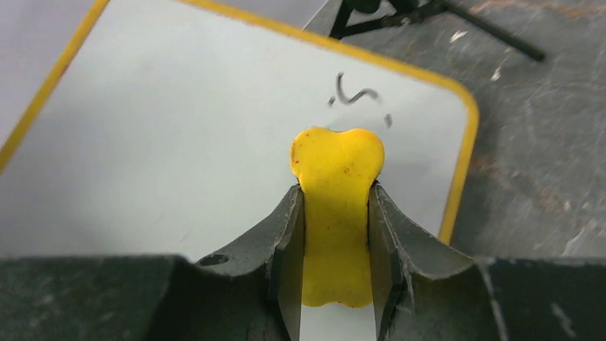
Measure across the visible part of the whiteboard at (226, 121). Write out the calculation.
True span ≈ 20.9 cm
Endpoints: (25, 116), (475, 129)
Apparent span = √((475 - 25)² + (129 - 116)²) = 450 px
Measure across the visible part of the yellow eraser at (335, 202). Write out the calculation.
True span ≈ 6.4 cm
Endpoints: (334, 301), (337, 132)
Apparent span = √((337 - 334)² + (301 - 132)²) = 169 px
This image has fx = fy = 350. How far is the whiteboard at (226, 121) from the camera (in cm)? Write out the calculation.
Distance = focal length × true span / apparent span = 350 × 20.9 / 450 = 16.3 cm
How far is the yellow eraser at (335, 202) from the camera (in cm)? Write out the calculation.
Distance = focal length × true span / apparent span = 350 × 6.4 / 169 = 13.3 cm
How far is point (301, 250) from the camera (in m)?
0.113
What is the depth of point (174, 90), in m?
0.164
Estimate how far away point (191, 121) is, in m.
0.163
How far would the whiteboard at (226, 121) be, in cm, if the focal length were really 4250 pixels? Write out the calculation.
Distance = focal length × true span / apparent span = 4250 × 20.9 / 450 = 197.4 cm
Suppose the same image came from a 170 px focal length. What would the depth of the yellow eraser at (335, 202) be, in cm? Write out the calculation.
Distance = focal length × true span / apparent span = 170 × 6.4 / 169 = 6.4 cm
